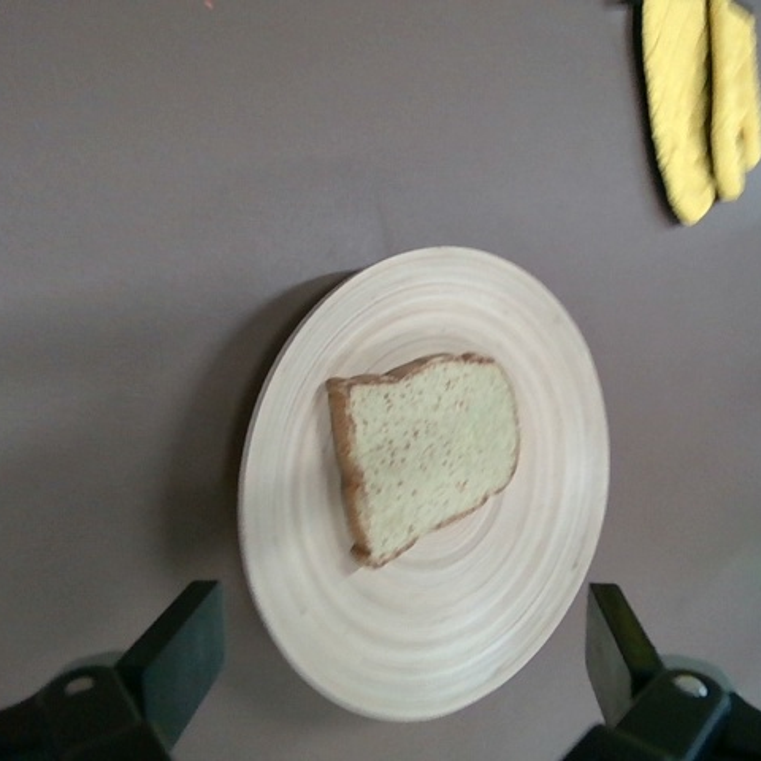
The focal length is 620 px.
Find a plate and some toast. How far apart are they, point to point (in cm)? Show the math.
Plate: at (406, 302), depth: about 38.4 cm
Toast: at (427, 452), depth: about 39.5 cm
Difference in the image plane: about 9.6 cm
Depth difference = 39.5 - 38.4 = 1.1 cm
Straight-line distance = sqrt(difference in the image plane^2 + depth difference^2) = sqrt(9.6^2 + 1.1^2) = 9.7 cm
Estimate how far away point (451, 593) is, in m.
0.429
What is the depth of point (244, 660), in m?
0.355
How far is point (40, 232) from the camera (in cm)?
28.5
